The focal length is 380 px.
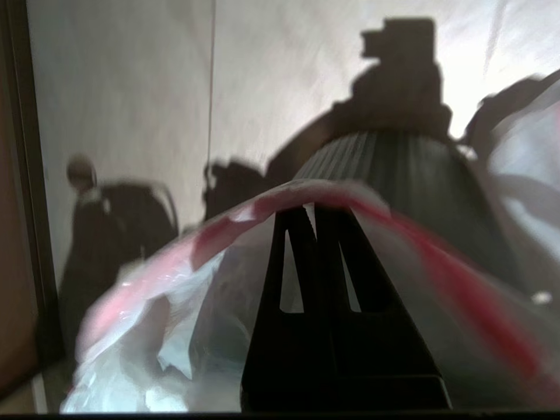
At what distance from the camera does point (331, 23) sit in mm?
376

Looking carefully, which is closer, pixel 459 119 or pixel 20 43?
pixel 459 119

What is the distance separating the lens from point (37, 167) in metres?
0.596

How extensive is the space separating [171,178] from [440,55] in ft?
1.151

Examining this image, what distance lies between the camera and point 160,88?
0.473 m

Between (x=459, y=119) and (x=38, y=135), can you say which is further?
(x=38, y=135)

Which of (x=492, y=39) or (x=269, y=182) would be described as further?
(x=269, y=182)

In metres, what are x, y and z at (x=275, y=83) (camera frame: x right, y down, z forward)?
(-0.005, -0.141, 0.418)

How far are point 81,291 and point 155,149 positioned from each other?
314 mm

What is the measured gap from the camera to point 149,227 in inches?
21.52

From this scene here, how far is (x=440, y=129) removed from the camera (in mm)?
376

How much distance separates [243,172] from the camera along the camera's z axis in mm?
468

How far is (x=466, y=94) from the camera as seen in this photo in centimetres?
35.0

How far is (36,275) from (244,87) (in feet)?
1.640

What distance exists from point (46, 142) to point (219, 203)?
0.303 meters

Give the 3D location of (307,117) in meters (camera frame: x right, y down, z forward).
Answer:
(0.031, -0.103, 0.418)

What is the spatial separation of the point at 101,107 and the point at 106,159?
0.239 ft

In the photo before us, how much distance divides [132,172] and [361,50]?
0.346 m

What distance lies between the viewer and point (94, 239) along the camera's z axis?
1.954ft

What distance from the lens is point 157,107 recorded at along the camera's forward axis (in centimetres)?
48.2

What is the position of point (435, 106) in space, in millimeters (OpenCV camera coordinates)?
(154, -103, 369)
